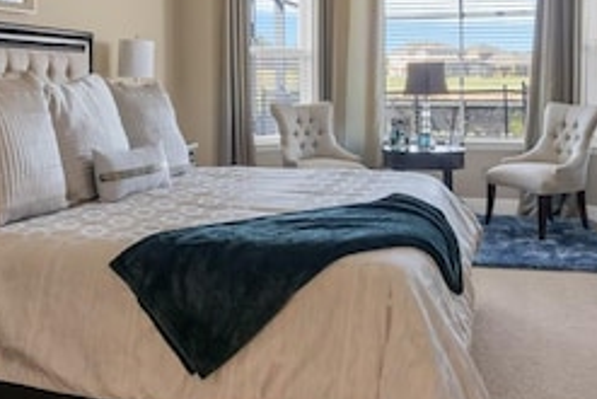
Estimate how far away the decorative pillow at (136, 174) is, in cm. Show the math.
Edges: (93, 178), (168, 168)
Actual size ≈ 32.2 cm
Size in pixels = √((168 − 93)² + (178 − 168)²) = 76 px
Focal length ≈ 730 px
Distance from the camera = focal length × actual size / size in pixels = 730 × 32.2 / 76 = 309.3 cm
